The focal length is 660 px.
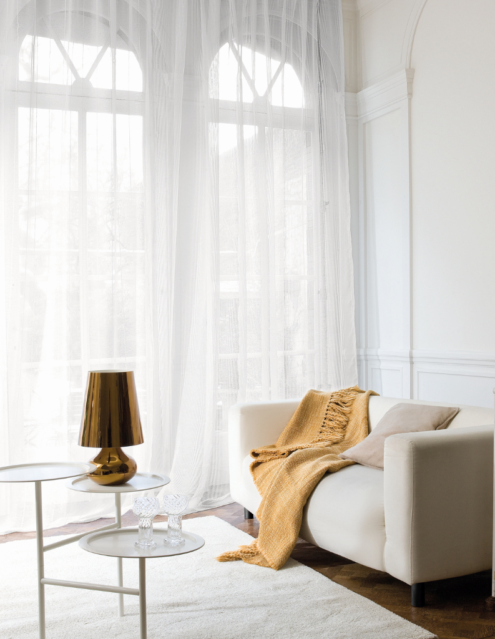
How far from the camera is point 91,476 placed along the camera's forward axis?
2.16 m

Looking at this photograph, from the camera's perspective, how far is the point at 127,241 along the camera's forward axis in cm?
373

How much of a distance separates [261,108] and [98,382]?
2.56 m

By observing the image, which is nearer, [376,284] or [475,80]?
[475,80]

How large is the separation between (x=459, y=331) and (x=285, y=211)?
4.33 feet

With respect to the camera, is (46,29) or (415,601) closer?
(415,601)

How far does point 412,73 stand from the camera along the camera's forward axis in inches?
157

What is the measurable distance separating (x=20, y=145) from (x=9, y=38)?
0.55 meters

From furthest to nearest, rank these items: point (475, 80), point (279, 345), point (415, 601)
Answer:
point (279, 345) → point (475, 80) → point (415, 601)

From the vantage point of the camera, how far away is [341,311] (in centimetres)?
427

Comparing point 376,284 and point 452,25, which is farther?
point 376,284

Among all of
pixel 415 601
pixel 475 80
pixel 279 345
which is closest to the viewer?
pixel 415 601

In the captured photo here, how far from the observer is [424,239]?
12.8 ft

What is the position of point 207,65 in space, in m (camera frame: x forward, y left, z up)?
(3.92, 0.24, 1.52)

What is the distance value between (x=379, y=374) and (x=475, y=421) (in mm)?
1660

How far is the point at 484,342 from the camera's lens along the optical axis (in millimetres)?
3402

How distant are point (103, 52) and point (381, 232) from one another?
2010mm

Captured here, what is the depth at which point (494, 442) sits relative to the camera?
2316 millimetres

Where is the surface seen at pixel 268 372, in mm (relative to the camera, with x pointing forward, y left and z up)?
(4059, -131, -329)

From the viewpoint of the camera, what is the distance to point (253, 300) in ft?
13.3

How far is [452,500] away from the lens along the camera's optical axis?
2.29 m

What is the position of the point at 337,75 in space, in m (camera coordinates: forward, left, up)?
(4.33, -0.59, 1.60)

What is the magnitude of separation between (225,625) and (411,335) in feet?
7.55
